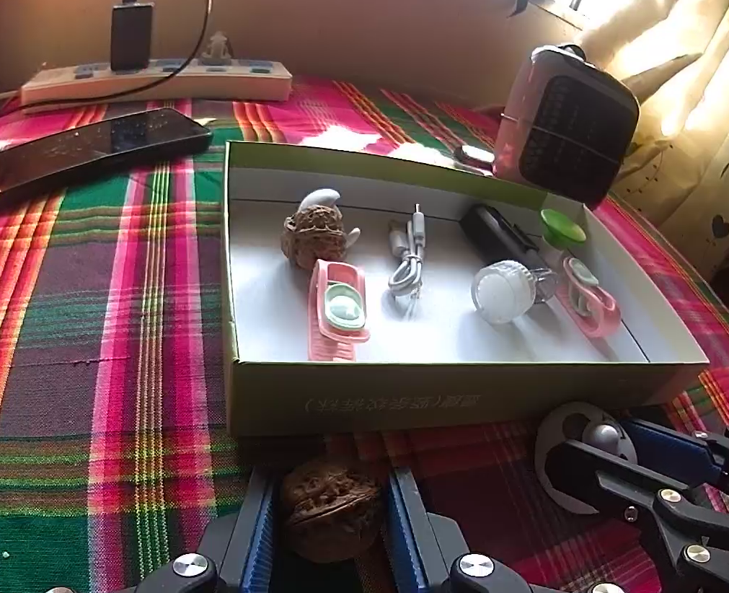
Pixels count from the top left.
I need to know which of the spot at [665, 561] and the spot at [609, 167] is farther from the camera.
spot at [609, 167]
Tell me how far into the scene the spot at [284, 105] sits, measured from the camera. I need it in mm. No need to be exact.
386
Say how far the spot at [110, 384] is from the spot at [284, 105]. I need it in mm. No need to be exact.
330
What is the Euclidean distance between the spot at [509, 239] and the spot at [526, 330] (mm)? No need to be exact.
53
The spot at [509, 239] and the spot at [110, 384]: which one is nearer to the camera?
spot at [110, 384]
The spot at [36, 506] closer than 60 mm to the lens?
no
